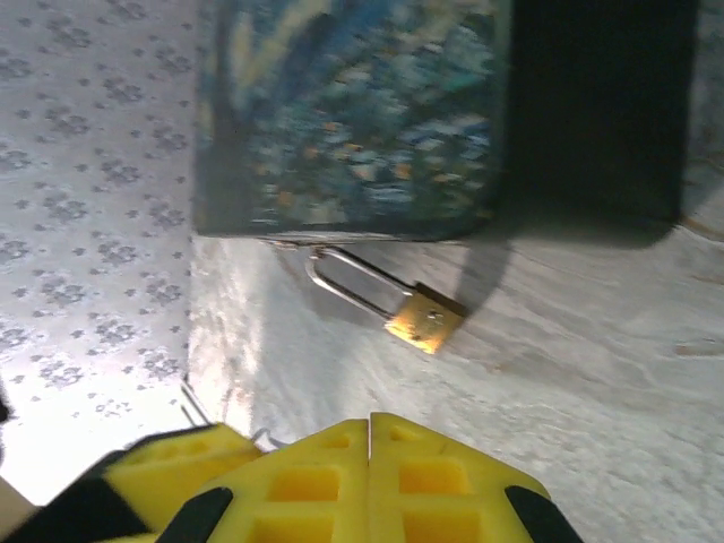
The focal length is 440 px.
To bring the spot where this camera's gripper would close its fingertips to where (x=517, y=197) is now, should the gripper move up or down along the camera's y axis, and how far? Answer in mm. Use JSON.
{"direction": "up", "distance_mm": 50}

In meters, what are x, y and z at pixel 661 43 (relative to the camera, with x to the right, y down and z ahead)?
(0.077, -0.059, 0.113)

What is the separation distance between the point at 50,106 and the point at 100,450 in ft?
1.588

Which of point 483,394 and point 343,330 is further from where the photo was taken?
point 343,330

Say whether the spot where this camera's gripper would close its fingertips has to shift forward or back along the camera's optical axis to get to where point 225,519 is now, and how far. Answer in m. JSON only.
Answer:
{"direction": "back", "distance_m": 0.036}

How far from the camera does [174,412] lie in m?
0.690

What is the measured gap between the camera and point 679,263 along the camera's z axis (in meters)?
0.130

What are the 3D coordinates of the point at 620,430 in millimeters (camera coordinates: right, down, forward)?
(84, 52, 143)

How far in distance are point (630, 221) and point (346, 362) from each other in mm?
202

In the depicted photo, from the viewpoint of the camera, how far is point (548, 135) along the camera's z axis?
3.42 inches

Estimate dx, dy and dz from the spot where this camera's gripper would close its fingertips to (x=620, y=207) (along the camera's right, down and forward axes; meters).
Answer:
(0.062, -0.051, 0.015)

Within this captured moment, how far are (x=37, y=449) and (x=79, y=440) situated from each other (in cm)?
4.8

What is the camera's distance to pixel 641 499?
138 mm

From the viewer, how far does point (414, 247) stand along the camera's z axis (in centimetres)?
23.1

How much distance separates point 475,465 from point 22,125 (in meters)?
0.710

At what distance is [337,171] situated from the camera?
0.422 feet

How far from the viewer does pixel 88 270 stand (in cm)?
61.5

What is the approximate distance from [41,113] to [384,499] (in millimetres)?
709

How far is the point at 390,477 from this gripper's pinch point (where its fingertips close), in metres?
0.027

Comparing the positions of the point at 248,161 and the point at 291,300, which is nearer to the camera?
the point at 248,161

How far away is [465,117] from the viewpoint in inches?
3.42

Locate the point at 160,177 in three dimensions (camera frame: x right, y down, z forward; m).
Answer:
(-0.305, -0.142, 0.659)

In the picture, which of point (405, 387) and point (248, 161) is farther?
point (405, 387)

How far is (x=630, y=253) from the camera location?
14.1cm

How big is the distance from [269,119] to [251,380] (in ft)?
1.040

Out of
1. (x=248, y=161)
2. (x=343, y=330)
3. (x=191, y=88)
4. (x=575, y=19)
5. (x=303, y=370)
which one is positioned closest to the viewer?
(x=575, y=19)

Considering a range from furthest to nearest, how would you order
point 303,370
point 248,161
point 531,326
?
point 303,370 → point 248,161 → point 531,326
